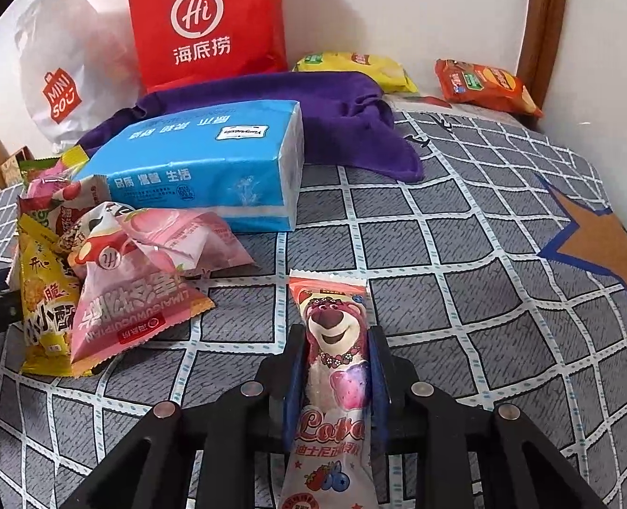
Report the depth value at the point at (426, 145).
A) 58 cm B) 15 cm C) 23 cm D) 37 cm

C

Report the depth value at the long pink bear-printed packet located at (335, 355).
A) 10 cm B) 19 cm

A

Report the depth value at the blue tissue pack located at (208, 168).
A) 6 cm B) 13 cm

B

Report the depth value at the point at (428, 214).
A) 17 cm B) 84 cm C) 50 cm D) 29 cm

A

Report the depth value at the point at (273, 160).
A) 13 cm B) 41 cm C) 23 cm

A

